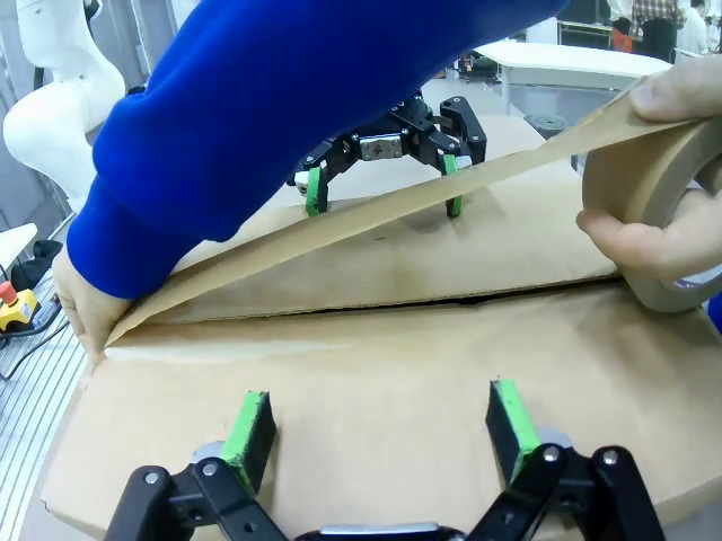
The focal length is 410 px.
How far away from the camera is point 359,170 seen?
58.3cm

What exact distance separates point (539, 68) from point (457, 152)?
3.899 feet

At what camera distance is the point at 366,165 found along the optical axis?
0.600m

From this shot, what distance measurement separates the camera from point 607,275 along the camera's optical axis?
0.726ft

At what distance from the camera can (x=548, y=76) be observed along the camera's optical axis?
1192 millimetres

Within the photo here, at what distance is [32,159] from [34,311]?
348mm

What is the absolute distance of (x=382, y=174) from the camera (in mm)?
564

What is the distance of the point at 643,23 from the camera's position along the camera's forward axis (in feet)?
9.877

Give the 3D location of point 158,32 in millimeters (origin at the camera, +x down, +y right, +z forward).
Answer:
(-2974, -2430, 3822)

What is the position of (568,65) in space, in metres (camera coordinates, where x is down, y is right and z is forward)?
(-0.750, 0.720, 1.163)

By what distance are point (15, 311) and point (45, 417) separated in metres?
0.270

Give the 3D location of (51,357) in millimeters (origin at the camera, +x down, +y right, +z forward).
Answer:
(132, -529, 546)

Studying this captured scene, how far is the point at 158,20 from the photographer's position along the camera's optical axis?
3780mm

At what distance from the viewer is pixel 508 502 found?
0.079m

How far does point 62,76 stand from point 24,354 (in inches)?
18.54

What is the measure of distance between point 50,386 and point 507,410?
0.672m

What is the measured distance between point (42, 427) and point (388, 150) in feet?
1.943

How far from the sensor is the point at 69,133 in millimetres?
460
